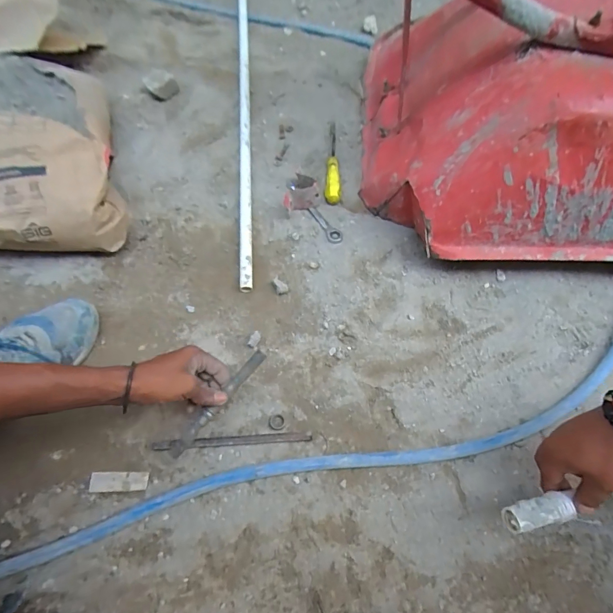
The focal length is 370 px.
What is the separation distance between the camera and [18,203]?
1.867 ft

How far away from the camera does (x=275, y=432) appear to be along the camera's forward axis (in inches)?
20.52

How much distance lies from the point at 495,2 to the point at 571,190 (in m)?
0.262

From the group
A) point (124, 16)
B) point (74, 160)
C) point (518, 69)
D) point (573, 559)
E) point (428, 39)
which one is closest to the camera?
point (573, 559)

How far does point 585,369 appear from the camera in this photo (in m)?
0.548

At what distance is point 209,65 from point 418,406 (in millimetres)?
842

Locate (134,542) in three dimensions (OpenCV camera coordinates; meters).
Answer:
(-0.213, 0.294, 0.469)

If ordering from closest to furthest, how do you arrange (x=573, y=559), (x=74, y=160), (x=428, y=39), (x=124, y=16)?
(x=573, y=559)
(x=74, y=160)
(x=428, y=39)
(x=124, y=16)

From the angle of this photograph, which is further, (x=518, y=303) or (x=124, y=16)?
(x=124, y=16)

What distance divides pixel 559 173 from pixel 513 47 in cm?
19.4

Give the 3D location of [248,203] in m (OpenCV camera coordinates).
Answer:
(-0.103, -0.184, 0.682)

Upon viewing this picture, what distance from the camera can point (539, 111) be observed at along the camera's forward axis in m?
0.477

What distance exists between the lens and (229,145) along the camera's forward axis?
0.757 metres

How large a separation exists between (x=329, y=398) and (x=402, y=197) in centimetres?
35.1

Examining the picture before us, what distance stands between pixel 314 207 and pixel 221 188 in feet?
0.594

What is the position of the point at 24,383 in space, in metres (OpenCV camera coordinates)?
(-0.265, 0.073, 0.364)

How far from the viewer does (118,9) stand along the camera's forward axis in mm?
945

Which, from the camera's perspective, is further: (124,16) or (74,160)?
(124,16)

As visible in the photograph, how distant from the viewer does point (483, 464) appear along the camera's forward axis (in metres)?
0.501

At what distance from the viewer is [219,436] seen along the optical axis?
518 mm

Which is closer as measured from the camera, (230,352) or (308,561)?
(308,561)

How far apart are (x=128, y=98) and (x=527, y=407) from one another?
3.075 ft

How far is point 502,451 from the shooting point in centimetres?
50.7
